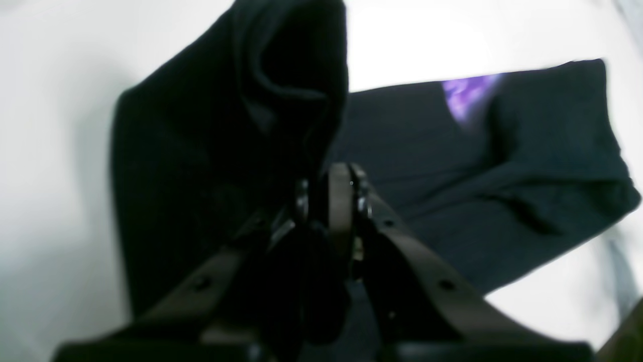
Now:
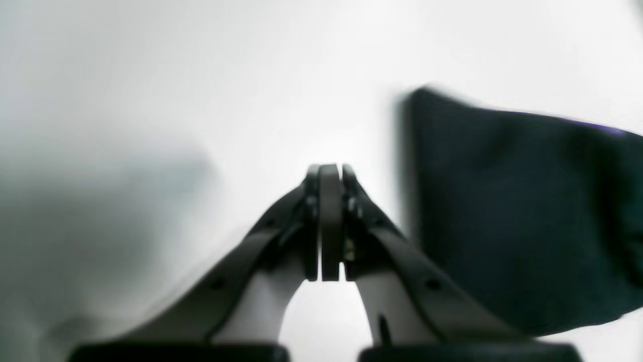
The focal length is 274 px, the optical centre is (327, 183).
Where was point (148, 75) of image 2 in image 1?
out of view
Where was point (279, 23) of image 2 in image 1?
[71, 62]
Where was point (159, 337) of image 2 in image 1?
on the gripper
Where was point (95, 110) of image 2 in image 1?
out of view
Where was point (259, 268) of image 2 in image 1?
on the gripper
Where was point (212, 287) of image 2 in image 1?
on the gripper
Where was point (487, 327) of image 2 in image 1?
on the gripper
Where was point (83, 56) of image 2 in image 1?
out of view
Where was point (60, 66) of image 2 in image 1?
out of view
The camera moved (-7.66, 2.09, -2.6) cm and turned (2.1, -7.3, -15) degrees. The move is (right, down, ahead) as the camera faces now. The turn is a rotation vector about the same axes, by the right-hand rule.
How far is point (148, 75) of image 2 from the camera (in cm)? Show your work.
Same point in image 1: out of view, so can't triangulate
Depth by eye: about 17.8 cm
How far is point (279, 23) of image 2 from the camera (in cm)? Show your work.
Same point in image 1: (71, 62)
Lens distortion: small
With the camera's turn undone = (71, 62) rotated by (-2.1, 7.3, 15) degrees = (166, 33)
Disparity in x = 166 - 279 = -113 px
Pixels from centre = 166 - 327 = -161 px
Depth = (focal length * move right - pixels from centre * move ahead) / disparity = (274 * (-7.66) - (-161) * (-2.6)) / (-113) = (-2098.84 - 418.6) / (-113) = -2517.44 / (-113) = 22.3 cm
